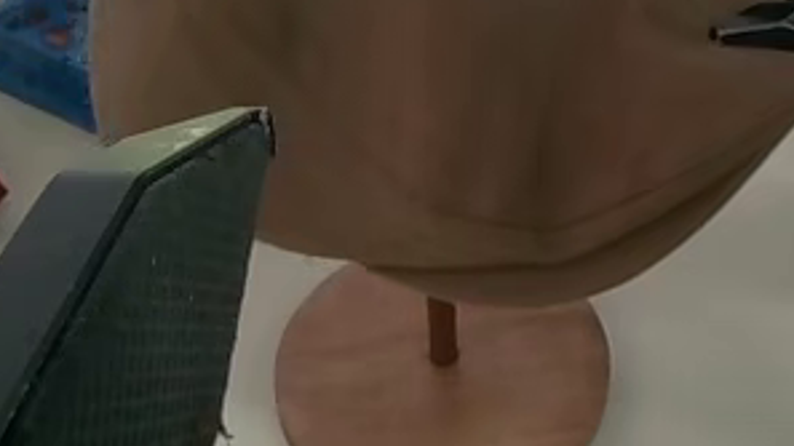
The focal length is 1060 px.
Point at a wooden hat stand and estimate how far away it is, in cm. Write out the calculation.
Pixel: (434, 409)
Opposite edges: (276, 377), (598, 428)
Span in pixels = sqrt((598 - 276)^2 + (428 - 377)^2) = 326 px
Actual span: about 13.1 cm
Distance = focal length * actual span / span in pixels = 1060 * 13.1 / 326 = 42.6 cm
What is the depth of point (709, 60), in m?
0.276
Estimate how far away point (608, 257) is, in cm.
26.6
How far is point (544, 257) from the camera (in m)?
0.263
